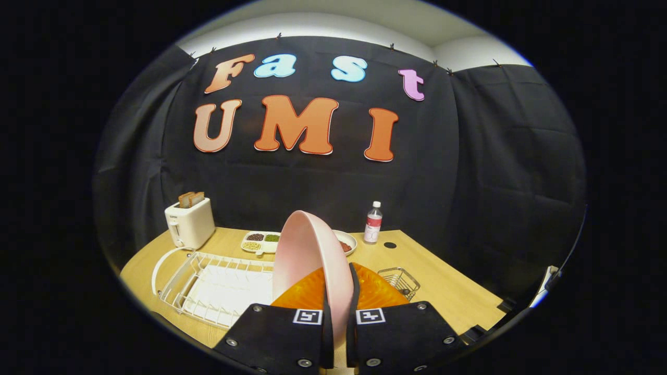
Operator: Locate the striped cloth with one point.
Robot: I don't see the striped cloth anywhere in the frame.
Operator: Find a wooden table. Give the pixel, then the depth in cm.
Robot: (448, 291), 30.4 centimetres
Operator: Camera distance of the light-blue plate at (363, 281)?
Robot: No light-blue plate in view, so I can't say.
